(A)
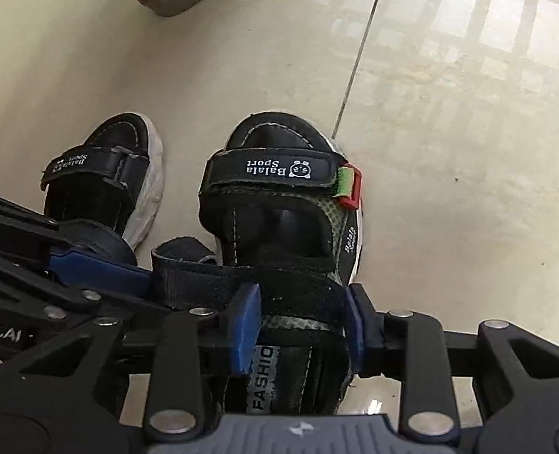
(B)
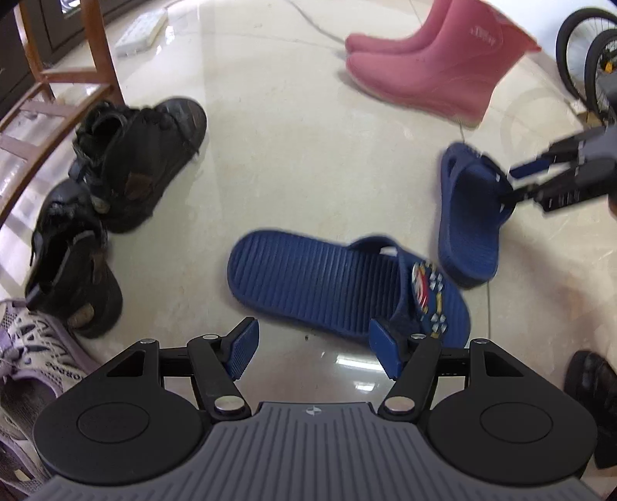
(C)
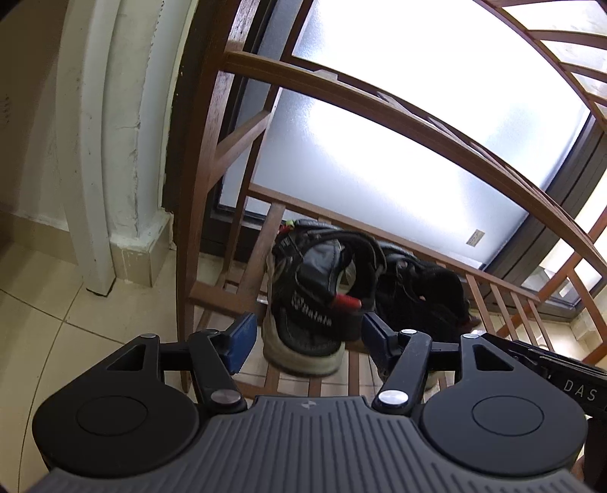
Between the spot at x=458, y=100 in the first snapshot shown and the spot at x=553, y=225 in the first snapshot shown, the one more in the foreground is the spot at x=553, y=225 in the first snapshot shown.
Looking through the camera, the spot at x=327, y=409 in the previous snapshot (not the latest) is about 6.0 centimetres away.
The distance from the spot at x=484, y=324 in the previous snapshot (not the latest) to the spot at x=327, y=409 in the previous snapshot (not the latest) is 24.0 centimetres.
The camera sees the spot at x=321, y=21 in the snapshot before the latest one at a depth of 49.9 centimetres.
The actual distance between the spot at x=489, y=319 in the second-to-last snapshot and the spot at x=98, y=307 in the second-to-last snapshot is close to 34.0 centimetres.
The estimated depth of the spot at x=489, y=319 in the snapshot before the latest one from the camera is 24.1 centimetres.
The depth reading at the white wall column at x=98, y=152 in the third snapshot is 28.9 centimetres.
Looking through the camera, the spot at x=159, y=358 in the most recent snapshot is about 7.3 centimetres away.
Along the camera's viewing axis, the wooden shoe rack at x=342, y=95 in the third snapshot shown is 12.8 centimetres out.
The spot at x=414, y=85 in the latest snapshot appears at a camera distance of 41.8 centimetres.
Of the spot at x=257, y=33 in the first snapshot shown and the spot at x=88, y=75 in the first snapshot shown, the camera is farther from the spot at x=88, y=75 in the first snapshot shown.
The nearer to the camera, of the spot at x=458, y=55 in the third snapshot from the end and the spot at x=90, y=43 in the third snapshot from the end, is the spot at x=458, y=55 in the third snapshot from the end.
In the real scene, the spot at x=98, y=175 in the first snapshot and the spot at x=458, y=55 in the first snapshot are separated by 24.2 centimetres, point to point.
